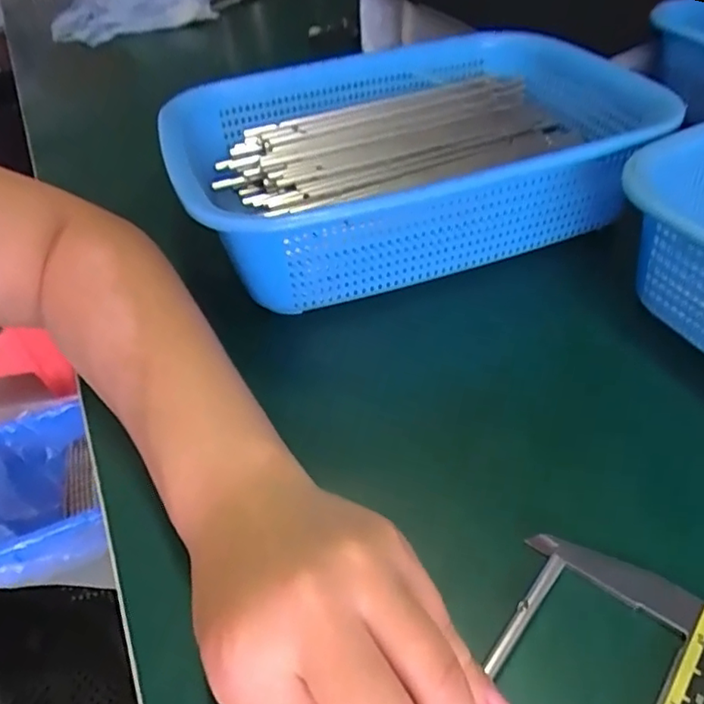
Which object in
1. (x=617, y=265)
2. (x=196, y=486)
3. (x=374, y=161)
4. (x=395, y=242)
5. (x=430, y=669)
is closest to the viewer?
(x=430, y=669)

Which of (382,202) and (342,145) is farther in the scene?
(342,145)

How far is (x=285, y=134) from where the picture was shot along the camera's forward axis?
403 millimetres

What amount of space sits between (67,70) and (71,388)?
0.611m

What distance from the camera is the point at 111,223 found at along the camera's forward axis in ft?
0.986

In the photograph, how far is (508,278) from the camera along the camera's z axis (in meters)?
0.365

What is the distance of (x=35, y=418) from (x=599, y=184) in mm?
1062

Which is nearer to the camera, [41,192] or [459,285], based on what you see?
[41,192]

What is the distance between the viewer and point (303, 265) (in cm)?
30.5

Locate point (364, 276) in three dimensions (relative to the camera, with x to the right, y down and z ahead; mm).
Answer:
(7, -41, 325)

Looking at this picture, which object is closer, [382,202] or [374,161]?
[382,202]

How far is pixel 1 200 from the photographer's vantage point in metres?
0.271

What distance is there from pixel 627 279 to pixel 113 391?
0.900 ft

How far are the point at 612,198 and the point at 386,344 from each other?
0.157 meters

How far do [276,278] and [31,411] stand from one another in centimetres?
95.8

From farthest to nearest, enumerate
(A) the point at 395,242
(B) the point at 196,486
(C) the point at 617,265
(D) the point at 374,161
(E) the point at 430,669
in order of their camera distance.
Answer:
(D) the point at 374,161 > (C) the point at 617,265 > (A) the point at 395,242 > (B) the point at 196,486 > (E) the point at 430,669

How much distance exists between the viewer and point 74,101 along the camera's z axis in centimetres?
87.4

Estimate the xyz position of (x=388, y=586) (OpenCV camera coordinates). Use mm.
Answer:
(10, 66, 165)

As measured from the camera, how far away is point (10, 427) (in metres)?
1.080

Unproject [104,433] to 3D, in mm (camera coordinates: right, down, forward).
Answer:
(-115, 38, 278)

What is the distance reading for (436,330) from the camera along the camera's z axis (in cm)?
35.3

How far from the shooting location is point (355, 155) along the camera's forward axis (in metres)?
0.400

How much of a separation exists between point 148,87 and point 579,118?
60.0cm
